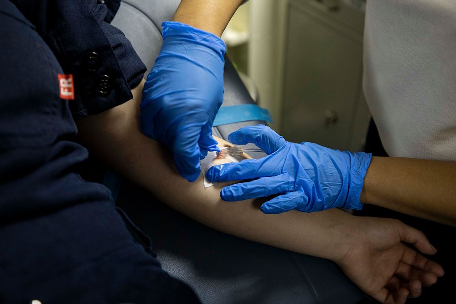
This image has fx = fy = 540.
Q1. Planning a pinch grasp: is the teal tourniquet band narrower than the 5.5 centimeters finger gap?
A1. yes

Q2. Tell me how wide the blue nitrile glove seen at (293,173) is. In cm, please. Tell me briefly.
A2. About 8.9 centimeters, judging by the image.

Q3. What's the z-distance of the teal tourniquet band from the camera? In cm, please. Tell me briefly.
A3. About 82.4 centimeters from the camera.

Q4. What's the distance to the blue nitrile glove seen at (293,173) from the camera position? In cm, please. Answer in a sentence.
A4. The blue nitrile glove seen at (293,173) sits about 71.9 centimeters away.

